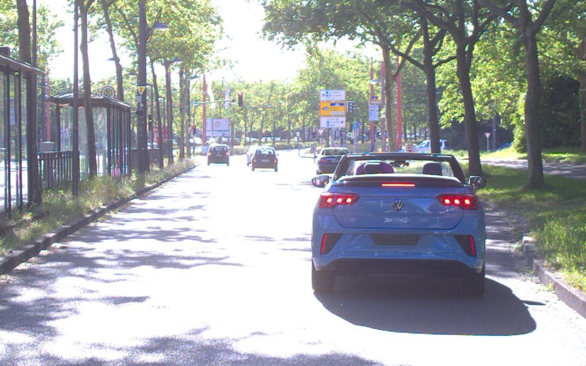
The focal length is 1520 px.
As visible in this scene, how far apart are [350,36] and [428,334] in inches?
2679

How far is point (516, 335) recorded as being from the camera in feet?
41.0

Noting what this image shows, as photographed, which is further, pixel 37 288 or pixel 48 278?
pixel 48 278

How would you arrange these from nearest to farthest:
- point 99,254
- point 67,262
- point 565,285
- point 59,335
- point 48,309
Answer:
point 59,335 → point 48,309 → point 565,285 → point 67,262 → point 99,254

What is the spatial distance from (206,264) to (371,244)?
15.7ft

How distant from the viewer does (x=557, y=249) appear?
1996 cm

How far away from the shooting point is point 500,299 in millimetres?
15383

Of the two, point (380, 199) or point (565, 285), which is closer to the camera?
point (380, 199)

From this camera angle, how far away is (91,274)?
57.3 feet

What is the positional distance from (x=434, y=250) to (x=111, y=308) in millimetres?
3105

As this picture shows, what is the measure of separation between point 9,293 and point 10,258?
2559 millimetres

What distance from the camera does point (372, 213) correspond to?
14.7 meters

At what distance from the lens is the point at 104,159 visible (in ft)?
131

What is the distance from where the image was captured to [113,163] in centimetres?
4268

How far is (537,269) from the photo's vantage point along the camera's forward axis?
1905 centimetres

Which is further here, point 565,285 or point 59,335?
point 565,285

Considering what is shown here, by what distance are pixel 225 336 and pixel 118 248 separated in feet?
30.9

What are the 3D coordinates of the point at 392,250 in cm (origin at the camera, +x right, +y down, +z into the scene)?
(94, 63, 1452)

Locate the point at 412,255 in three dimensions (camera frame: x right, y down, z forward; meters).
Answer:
(1.14, 0.68, 14.55)

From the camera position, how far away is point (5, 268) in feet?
54.3

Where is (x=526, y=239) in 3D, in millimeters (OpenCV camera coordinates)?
(3786, 918, 24815)

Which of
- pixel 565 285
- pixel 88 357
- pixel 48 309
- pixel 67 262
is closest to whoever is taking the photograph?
pixel 88 357

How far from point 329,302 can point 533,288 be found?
2810 millimetres
